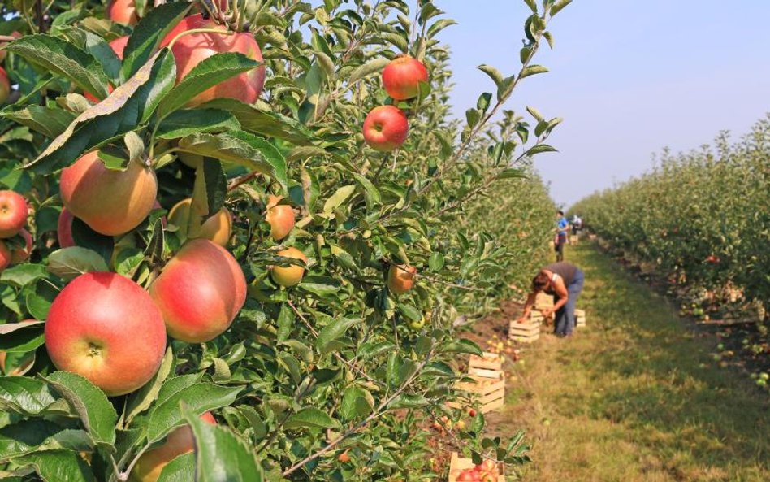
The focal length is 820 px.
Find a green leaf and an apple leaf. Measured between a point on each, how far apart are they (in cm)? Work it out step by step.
Green leaf: at (240, 152), depth ≈ 57.6 cm
Apple leaf: at (205, 79), depth ≈ 56.7 cm
Gap in the image plane ≈ 5.4 cm
Depth gap = 57.6 - 56.7 = 0.9 cm
Total distance = √(gap in the image plane² + depth gap²) = √(5.4² + 0.9²) = 5.5 cm
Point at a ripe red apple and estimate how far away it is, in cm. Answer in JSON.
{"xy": [105, 332], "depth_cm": 56.2}
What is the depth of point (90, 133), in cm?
56.7
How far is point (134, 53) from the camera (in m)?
0.597
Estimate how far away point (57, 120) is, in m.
0.567
